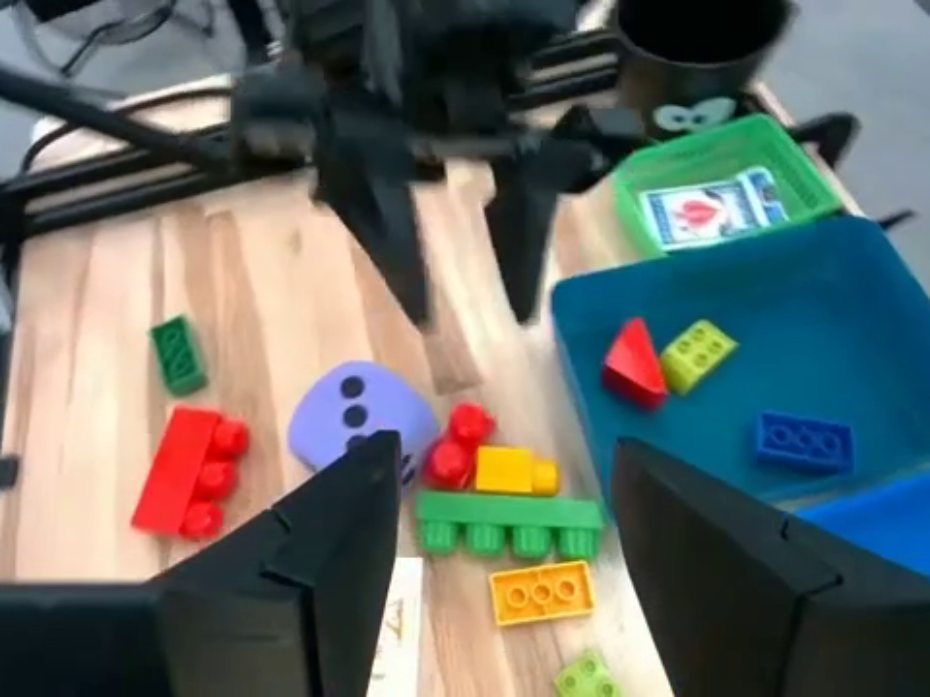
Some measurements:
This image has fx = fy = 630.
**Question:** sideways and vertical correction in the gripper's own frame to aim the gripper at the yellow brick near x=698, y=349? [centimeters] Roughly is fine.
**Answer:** Right: 18 cm, then down: 11 cm.

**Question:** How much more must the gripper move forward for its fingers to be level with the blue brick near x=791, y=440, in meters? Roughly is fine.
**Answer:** 0.30 m.

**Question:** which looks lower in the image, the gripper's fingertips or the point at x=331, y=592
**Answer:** The point at x=331, y=592.

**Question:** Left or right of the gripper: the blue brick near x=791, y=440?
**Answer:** Right.

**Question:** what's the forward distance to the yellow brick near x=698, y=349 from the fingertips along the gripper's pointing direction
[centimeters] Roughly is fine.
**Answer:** 35 cm.

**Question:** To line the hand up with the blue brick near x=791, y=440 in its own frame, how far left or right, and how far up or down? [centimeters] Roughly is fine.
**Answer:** Right: 23 cm, then down: 16 cm.

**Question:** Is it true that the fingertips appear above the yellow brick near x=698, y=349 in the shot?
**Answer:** No.

